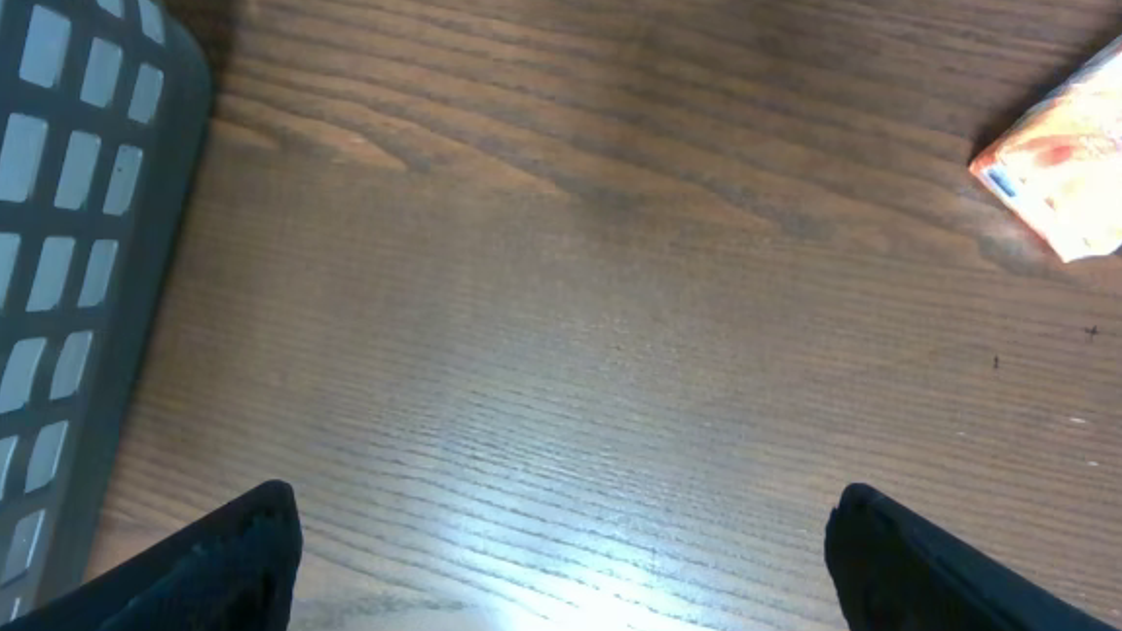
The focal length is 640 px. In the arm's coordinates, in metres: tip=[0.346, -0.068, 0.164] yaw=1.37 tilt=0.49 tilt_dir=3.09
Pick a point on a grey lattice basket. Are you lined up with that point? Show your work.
Grey lattice basket: at (69, 67)
Spot straight below the gripper: (590, 386)
Gap right in the image ≈ -0.164 m
Gap up in the image ≈ 0.107 m
Image right, in the arm's axes = (cos(yaw), sin(yaw)) = (cos(1.37), sin(1.37)) = (0.199, 0.980)
Image up, in the arm's axes = (-sin(yaw), cos(yaw)) = (-0.980, 0.199)
Move = gap right × image right + gap up × image up = -0.164 × (0.199, 0.980) + 0.107 × (-0.980, 0.199) = (-0.137, -0.139) m
New position = tip + move = (0.346, -0.068) + (-0.137, -0.139) = (0.209, -0.207) m
Length of the move = √((-0.137)² + (-0.139)²) = 0.195 m
Lined up (within 0.02 m)? 0.195 ≥ 0.02, so no
